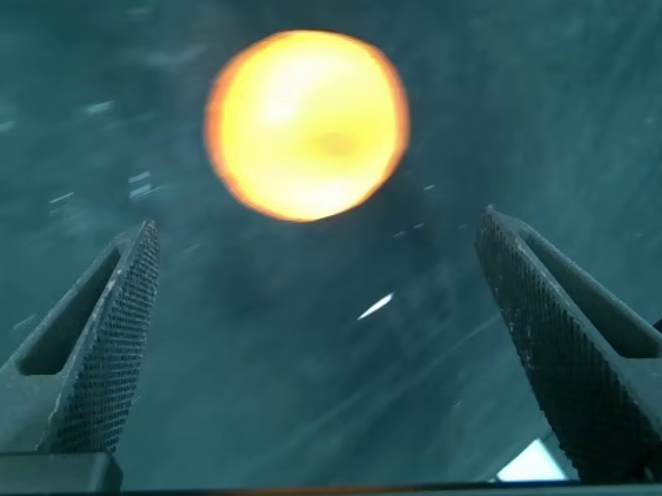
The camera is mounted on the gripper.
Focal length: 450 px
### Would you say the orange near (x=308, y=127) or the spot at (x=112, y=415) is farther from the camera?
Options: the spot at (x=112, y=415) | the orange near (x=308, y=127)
the orange near (x=308, y=127)

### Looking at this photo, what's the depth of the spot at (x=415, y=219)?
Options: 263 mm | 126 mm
263 mm

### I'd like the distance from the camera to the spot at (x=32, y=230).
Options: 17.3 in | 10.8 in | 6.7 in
6.7 in

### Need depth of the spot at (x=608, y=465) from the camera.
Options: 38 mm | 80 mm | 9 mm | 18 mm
80 mm

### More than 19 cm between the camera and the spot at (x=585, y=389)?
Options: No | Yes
No

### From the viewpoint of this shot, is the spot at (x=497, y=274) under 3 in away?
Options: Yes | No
No

